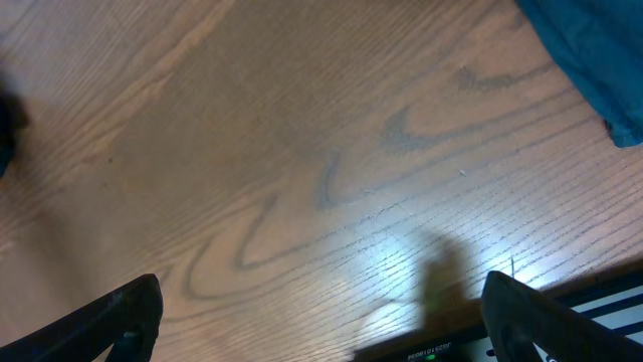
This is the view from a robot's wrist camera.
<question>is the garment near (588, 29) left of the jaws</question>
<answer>no</answer>
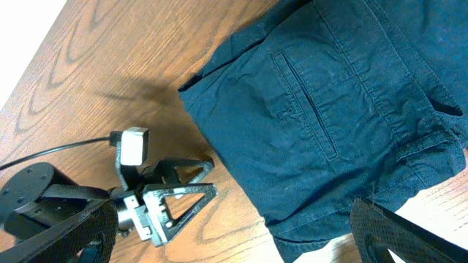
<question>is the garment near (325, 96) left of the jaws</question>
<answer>no</answer>
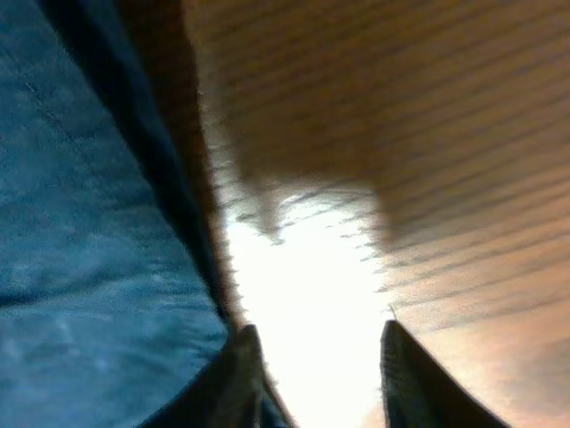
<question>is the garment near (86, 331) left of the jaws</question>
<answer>yes</answer>
